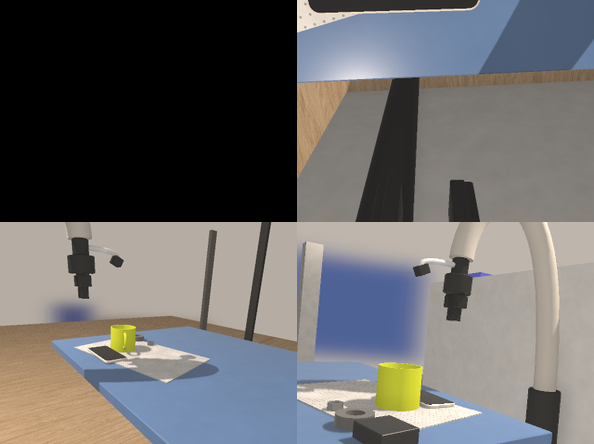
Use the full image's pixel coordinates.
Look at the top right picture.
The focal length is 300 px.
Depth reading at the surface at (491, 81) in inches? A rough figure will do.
43 in
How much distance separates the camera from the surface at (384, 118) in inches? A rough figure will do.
28 in
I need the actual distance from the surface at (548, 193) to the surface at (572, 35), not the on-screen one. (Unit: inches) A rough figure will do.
16 in
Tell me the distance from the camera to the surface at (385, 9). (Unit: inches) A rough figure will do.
10 in
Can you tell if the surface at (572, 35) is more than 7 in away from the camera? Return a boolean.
true
